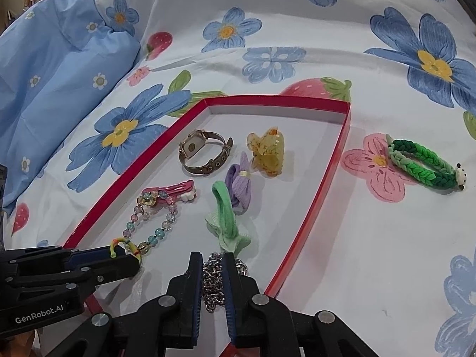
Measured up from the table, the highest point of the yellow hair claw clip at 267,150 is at 0.9 in.
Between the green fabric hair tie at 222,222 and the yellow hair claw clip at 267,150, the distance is 3.0 in.
